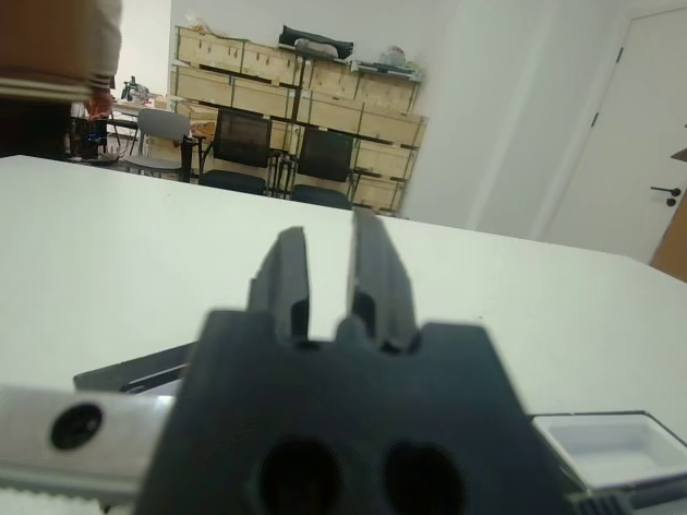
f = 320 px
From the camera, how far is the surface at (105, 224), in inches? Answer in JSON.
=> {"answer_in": 14.7}
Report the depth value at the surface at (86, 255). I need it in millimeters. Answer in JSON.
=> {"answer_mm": 297}
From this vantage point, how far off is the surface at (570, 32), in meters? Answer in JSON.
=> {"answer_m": 2.262}
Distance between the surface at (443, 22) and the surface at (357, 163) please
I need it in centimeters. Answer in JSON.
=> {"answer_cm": 122.8}
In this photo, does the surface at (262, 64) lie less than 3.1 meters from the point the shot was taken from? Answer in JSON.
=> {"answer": true}
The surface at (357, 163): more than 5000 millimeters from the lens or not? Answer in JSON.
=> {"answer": false}
